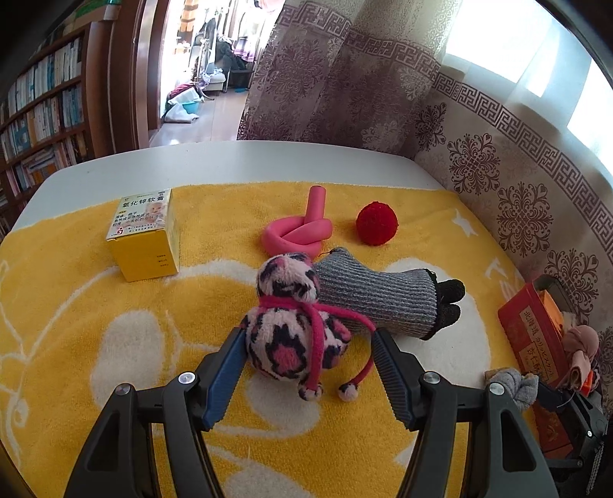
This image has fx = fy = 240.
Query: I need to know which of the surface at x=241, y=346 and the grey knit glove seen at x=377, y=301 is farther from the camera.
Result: Of the surface at x=241, y=346 and the grey knit glove seen at x=377, y=301, the camera is farther from the grey knit glove seen at x=377, y=301.
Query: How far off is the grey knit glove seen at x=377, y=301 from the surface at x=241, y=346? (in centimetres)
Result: The straight-line distance between the surface at x=241, y=346 and the grey knit glove seen at x=377, y=301 is 7.7 cm.
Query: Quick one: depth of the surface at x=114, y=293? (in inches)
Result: Looking through the camera, the surface at x=114, y=293 is about 5.0 in away.
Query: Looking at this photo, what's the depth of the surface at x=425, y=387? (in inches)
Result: The estimated depth of the surface at x=425, y=387 from the camera is 2.7 in.
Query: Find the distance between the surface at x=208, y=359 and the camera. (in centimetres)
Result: The z-distance from the camera to the surface at x=208, y=359 is 8.7 cm.
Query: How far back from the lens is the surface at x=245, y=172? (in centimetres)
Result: The camera sees the surface at x=245, y=172 at a depth of 26.6 cm.
